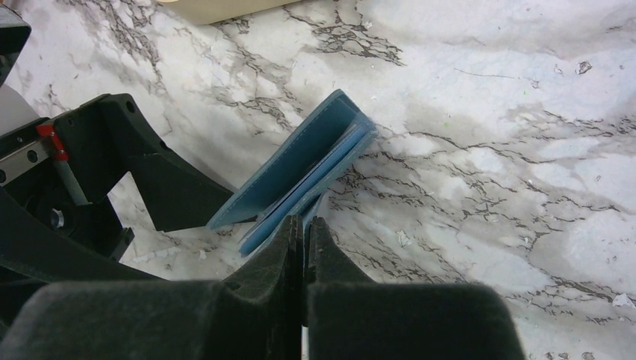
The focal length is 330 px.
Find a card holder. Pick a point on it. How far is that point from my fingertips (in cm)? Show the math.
Where the fingertips would meet: pixel (308, 223), depth ≈ 14.9 cm
Card holder: pixel (297, 166), depth ≈ 17.6 cm
Ahead = object depth - fingertip depth = 17.6 - 14.9 = 2.7 cm
Right of the fingertips ≈ -0.7 cm
Down from the fingertips ≈ -2.7 cm
Total distance = √(ahead² + right² + down²) = √(2.7² + (-0.7)² + (-2.7)²) = 3.9 cm
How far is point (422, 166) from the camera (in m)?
0.214
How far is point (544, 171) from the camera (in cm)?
19.2
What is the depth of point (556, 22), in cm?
19.1
